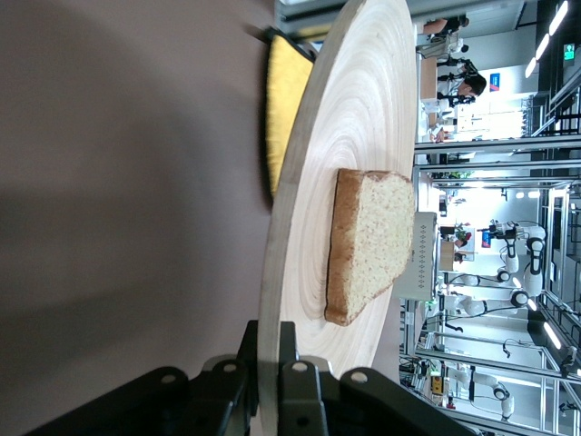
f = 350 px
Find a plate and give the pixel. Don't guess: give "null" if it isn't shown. (x=354, y=109)
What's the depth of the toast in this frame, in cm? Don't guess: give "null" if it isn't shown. ~25.7 centimeters
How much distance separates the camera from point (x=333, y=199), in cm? ~23.4 centimeters
